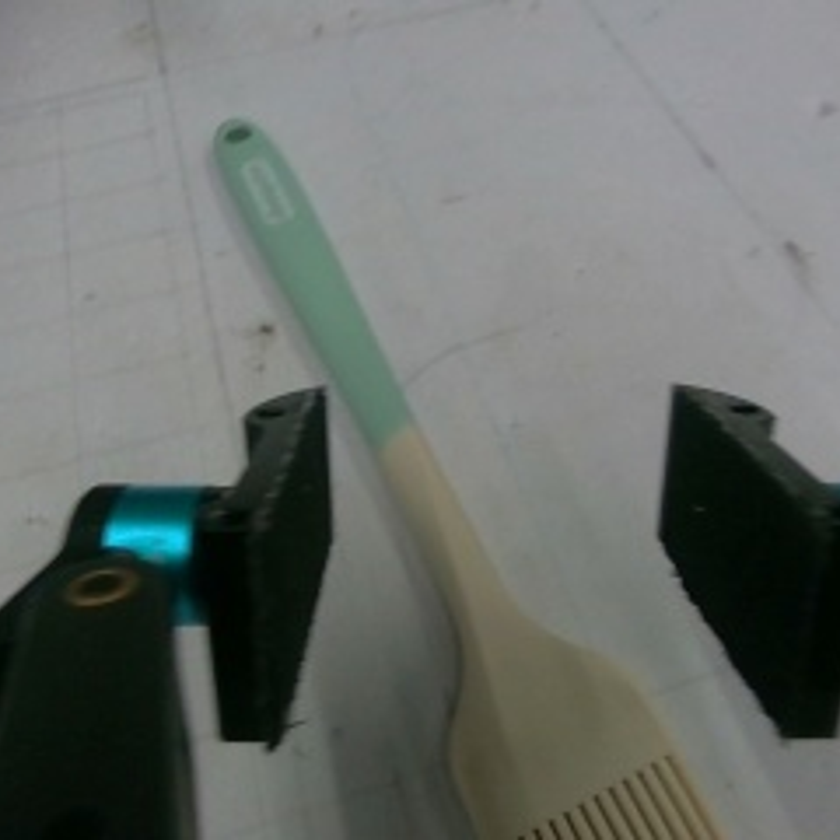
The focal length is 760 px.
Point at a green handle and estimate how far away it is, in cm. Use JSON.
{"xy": [281, 222], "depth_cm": 17.9}
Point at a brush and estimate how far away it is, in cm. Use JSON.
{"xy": [565, 768], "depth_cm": 11.1}
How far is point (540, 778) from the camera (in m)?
0.111
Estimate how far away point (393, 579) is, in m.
0.133
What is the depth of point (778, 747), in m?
0.115
